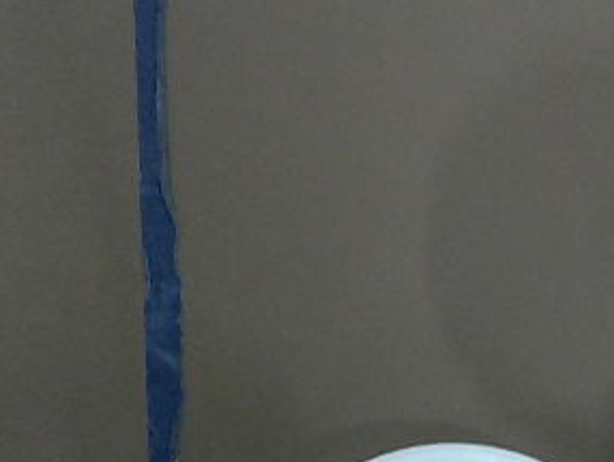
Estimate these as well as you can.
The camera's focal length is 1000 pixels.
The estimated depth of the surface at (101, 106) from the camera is 263mm.
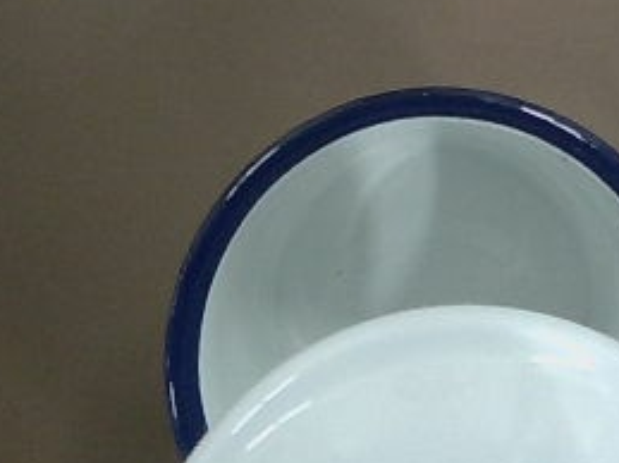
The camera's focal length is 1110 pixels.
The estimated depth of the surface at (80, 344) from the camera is 331mm.
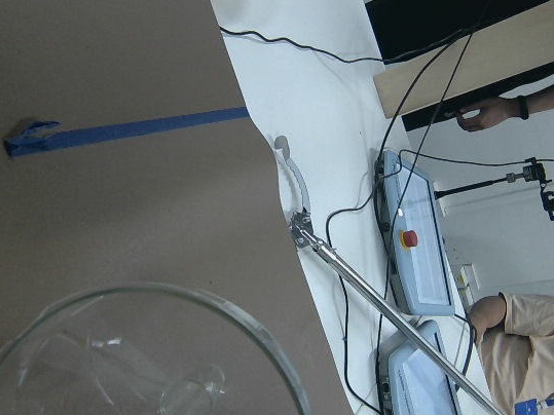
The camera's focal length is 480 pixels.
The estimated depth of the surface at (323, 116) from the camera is 776mm.
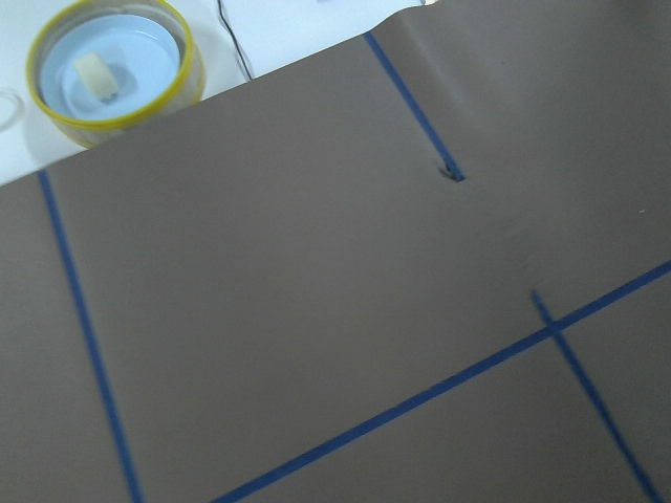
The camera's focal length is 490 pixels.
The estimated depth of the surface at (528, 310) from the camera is 465mm.
